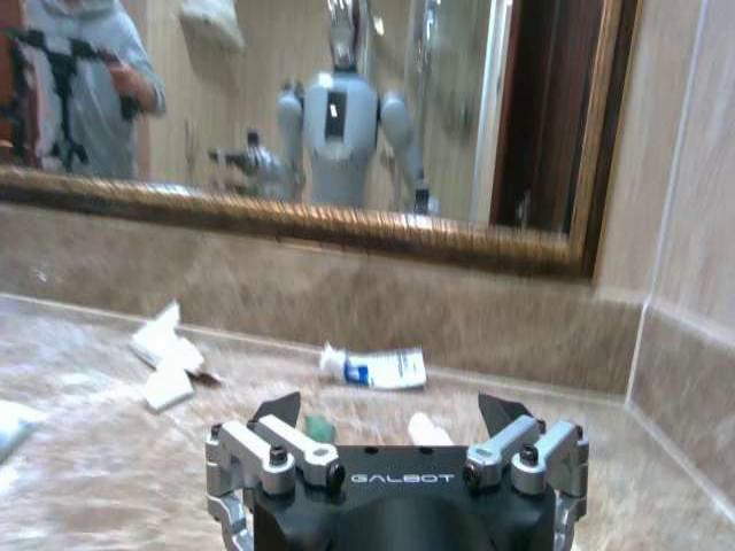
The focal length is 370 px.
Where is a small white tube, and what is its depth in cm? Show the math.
Position in the image: (399, 367)
Edge pixels: (319, 364), (424, 369)
Size in the image = √((424 - 319)² + (369 - 364)²) = 105 px
True size ≈ 15.1 cm
Distance = focal length × true size / size in the image = 370 × 15.1 / 105 = 53.2 cm
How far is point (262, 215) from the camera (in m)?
0.596
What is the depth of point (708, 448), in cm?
39.7
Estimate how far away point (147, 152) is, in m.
1.719
